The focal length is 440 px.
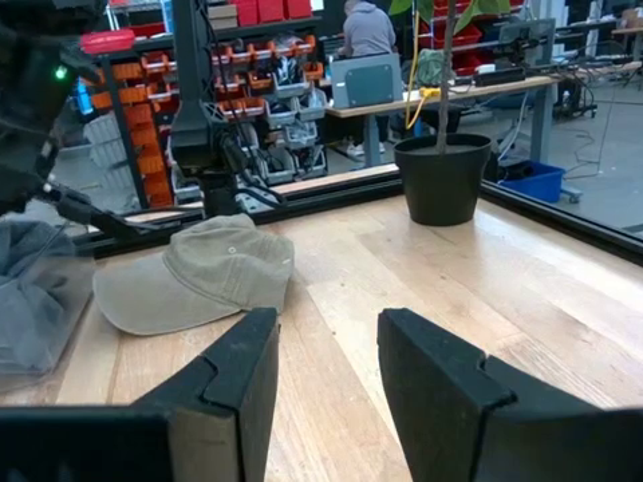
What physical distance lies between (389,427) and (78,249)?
15.19 inches

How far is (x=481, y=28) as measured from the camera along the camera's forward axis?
3663mm

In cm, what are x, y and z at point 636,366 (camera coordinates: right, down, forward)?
(21.4, 8.5, 31.2)

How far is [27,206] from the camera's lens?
15.40 inches

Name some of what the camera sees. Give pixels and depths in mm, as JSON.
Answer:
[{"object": "table", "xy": [507, 91], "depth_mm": 2318}]

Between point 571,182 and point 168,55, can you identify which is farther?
point 571,182

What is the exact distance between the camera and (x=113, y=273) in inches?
16.75

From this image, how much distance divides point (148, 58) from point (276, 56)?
607mm

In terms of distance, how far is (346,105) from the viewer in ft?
6.875

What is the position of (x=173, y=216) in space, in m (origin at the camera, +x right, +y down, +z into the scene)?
(-0.230, -0.038, 0.658)

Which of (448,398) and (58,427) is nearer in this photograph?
(58,427)

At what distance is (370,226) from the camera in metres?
0.585

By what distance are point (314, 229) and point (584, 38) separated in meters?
4.333

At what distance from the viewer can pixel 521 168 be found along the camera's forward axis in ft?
8.784

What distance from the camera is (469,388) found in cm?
6.6

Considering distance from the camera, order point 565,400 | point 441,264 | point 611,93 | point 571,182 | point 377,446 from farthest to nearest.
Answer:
point 611,93
point 571,182
point 441,264
point 377,446
point 565,400

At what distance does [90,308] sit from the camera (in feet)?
1.504

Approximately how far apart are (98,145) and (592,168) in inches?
122.62
